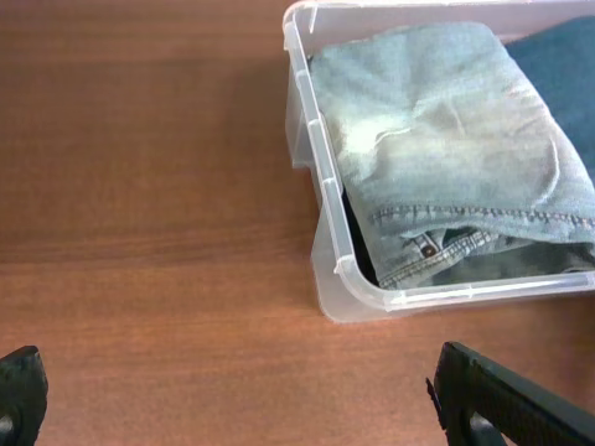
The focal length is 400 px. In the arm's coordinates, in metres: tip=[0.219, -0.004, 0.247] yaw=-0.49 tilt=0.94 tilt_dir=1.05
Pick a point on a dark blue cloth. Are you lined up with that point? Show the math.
Dark blue cloth: at (578, 60)
Where the gripper would land if lowered vertically: (229, 413)
Gap right in the picture: about 0.311 m
Gap up in the picture: about 0.290 m
Picture right, in the arm's axes = (cos(yaw), sin(yaw)) = (cos(-0.49), sin(-0.49)) = (0.882, -0.471)
Picture up, in the arm's axes = (-sin(yaw), cos(yaw)) = (0.471, 0.882)
Move = gap right * picture right + gap up * picture up = 0.311 * (0.882, -0.471) + 0.290 * (0.471, 0.882) = (0.411, 0.109) m
Target = tip + move = (0.219, -0.004) + (0.411, 0.109) = (0.630, 0.105) m
Length of the move = sqrt(0.411^2 + 0.109^2) = 0.425 m
Lined up (within 0.02 m)? 0.425 >= 0.02, so no
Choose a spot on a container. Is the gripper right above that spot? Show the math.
Container: at (324, 24)
Where the gripper would land if lowered vertically: (229, 413)
Gap right in the picture: about 0.078 m
Gap up in the picture: about 0.321 m
Picture right, in the arm's axes = (cos(yaw), sin(yaw)) = (cos(-0.49), sin(-0.49)) = (0.882, -0.471)
Picture up, in the arm's axes = (-sin(yaw), cos(yaw)) = (0.471, 0.882)
Move = gap right * picture right + gap up * picture up = 0.078 * (0.882, -0.471) + 0.321 * (0.471, 0.882) = (0.220, 0.246) m
Target = tip + move = (0.219, -0.004) + (0.220, 0.246) = (0.439, 0.242) m
Length of the move = sqrt(0.220^2 + 0.246^2) = 0.330 m
Lined up (within 0.02 m)? 0.330 >= 0.02, so no
